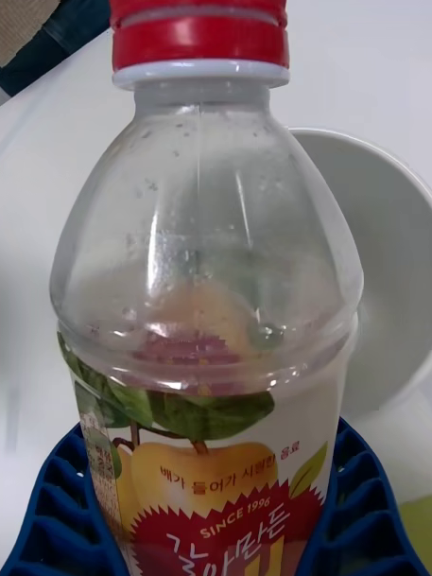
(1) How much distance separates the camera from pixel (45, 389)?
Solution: about 49.9 centimeters
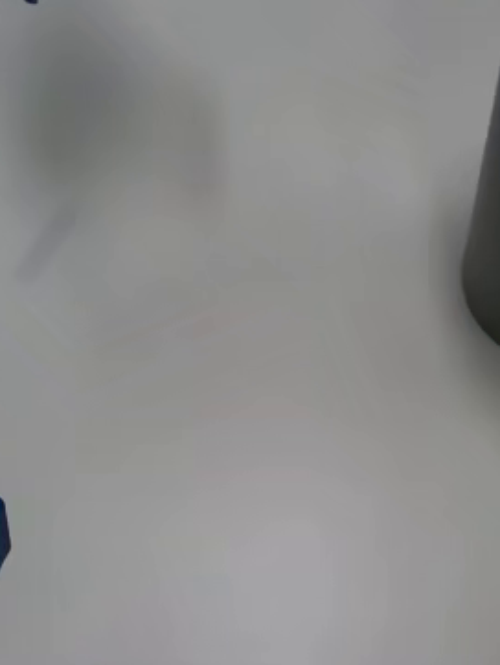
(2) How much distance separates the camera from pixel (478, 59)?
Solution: about 68.9 centimeters
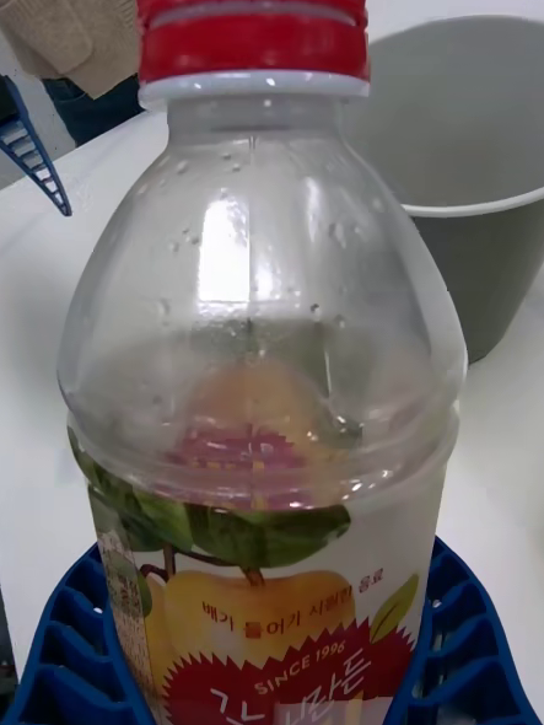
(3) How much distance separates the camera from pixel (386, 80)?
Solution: about 39.0 centimeters
